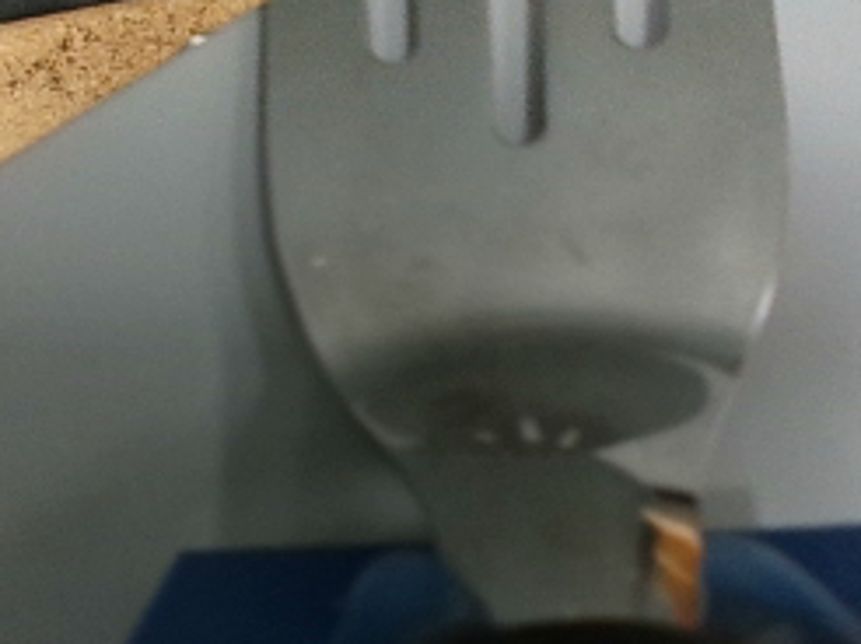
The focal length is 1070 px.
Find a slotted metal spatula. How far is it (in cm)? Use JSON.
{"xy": [530, 166], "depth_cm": 8.7}
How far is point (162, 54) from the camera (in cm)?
36.3
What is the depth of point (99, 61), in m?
0.363
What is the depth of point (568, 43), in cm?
8.9
